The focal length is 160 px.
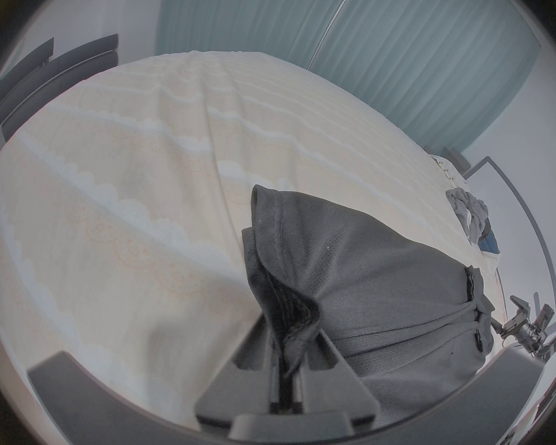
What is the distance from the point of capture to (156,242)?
0.08m

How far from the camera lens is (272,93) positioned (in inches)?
9.72

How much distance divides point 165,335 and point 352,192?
0.634 ft

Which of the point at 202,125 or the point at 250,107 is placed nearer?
the point at 202,125

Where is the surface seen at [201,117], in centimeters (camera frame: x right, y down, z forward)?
(-7.8, -10.7, 13.8)

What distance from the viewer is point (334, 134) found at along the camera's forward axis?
0.765ft

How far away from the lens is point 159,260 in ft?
0.24

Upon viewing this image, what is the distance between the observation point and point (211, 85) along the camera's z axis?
0.20 metres

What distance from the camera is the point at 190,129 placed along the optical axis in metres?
0.13

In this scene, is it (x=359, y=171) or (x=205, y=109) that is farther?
(x=359, y=171)

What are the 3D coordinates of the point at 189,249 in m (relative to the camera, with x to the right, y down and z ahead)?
(-0.049, 0.015, 0.082)

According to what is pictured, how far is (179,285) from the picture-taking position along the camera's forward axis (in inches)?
2.79

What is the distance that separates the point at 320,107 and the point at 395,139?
375mm

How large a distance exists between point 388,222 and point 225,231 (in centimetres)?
17.1

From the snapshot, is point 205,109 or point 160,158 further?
point 205,109

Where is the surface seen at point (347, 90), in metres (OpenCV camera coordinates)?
(0.574, -1.116, 1.040)

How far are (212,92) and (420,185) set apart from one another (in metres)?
0.47

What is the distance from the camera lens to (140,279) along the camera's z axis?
6.4 cm

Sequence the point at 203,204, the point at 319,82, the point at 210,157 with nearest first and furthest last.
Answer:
1. the point at 203,204
2. the point at 210,157
3. the point at 319,82

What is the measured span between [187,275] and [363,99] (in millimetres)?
1659

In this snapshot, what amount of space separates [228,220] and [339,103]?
0.53 m

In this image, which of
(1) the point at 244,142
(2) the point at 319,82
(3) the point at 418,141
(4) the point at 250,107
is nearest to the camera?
(1) the point at 244,142

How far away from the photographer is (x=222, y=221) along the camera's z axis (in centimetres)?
9.7
